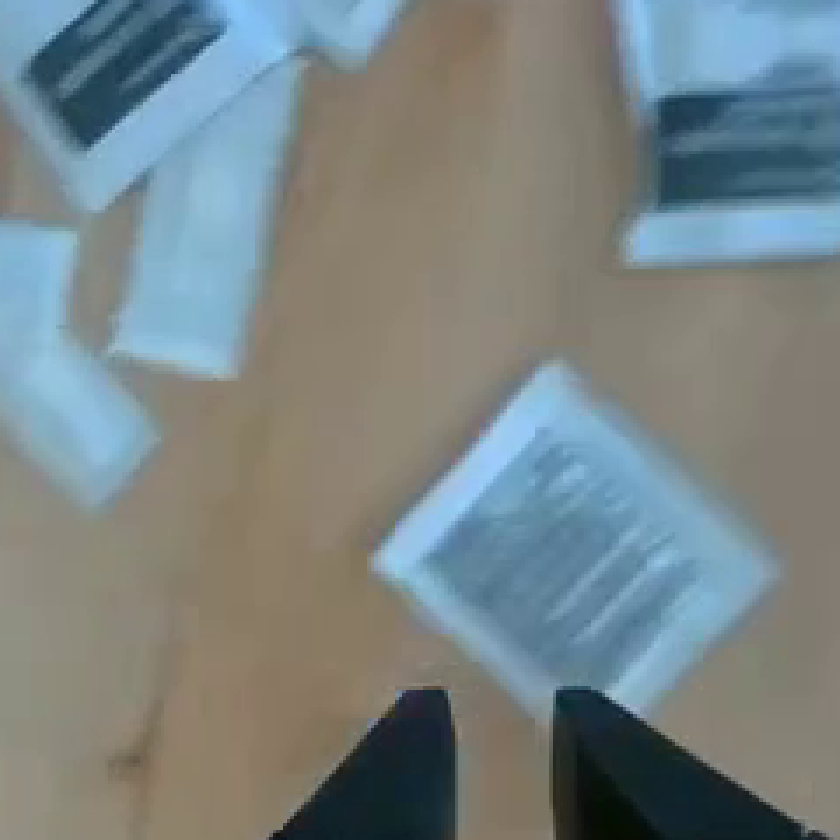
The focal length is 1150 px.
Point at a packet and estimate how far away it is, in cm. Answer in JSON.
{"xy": [568, 558], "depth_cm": 21.1}
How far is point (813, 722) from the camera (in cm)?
20.8
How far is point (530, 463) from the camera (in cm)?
21.0
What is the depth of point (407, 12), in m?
0.207
